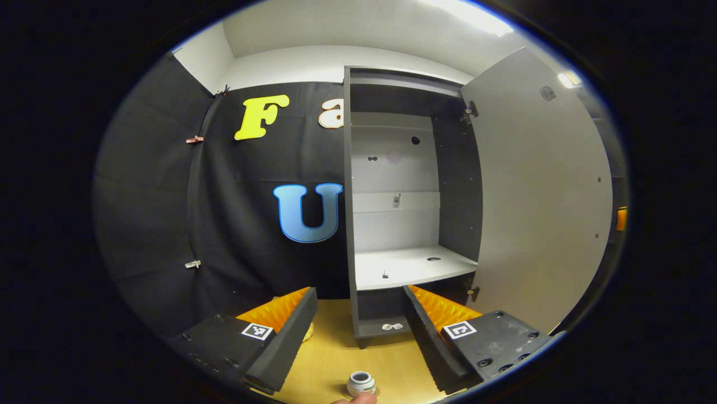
- Tell me the depth offset from point (x=279, y=324) to point (x=244, y=145).
- 61.9 cm
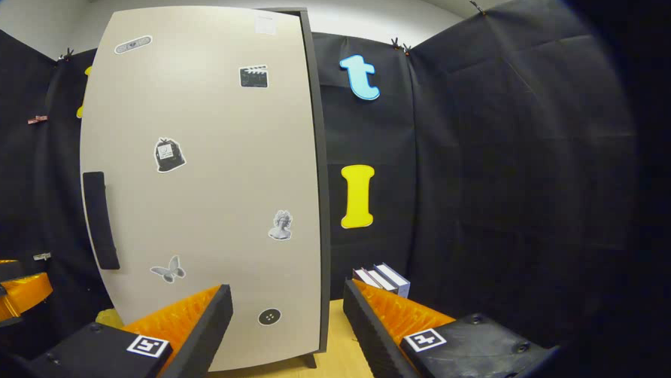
- Tell me the depth offset from point (x=78, y=163) to point (x=396, y=212).
- 67.1 cm
